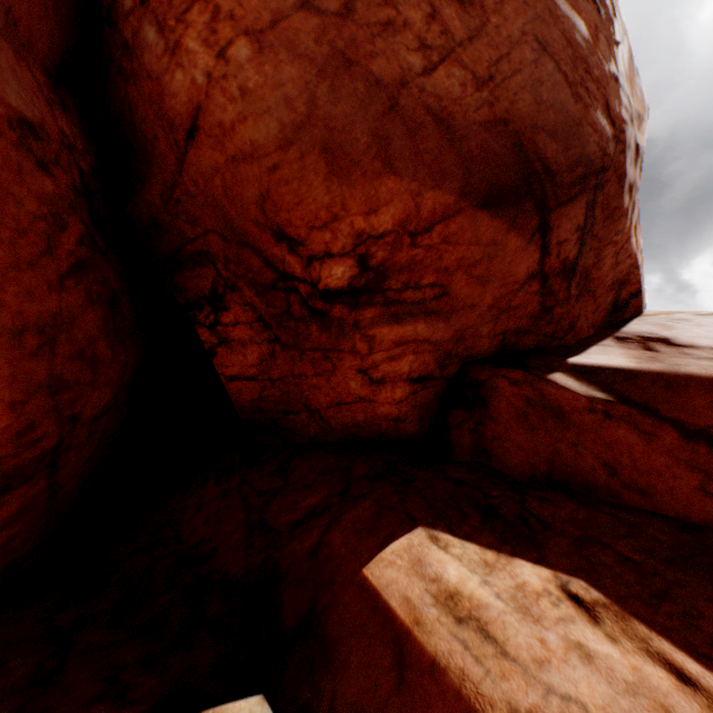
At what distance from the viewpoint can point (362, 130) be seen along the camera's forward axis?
15.9 feet

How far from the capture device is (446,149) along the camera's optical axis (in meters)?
5.12

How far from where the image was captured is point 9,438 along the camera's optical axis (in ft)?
11.2

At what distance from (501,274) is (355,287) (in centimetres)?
247

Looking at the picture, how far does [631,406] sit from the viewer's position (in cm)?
529

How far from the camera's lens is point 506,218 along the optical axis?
539 centimetres

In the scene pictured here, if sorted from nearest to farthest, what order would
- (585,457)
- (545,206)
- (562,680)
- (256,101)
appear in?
(562,680), (256,101), (585,457), (545,206)

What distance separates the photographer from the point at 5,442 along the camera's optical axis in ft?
11.1

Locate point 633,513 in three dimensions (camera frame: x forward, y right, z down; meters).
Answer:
(4.70, 3.65, 2.06)

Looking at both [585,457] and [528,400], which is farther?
[528,400]

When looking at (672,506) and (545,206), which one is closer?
(672,506)

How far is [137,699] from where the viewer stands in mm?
3018

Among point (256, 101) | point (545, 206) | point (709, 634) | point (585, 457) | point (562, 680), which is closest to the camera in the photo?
point (562, 680)

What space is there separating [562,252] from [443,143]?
2.85m

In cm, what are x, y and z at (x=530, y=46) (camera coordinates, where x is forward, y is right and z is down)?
(534, 261, -464)

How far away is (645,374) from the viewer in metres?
5.70

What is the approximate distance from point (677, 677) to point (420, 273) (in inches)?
195

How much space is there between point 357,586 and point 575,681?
2.10m

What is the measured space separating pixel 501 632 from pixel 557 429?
9.94 ft

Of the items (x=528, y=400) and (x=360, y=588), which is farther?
(x=528, y=400)

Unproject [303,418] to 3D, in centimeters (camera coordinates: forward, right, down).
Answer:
(700, -104, 121)

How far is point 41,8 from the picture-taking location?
3.64 m

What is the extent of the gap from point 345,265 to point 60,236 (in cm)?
337
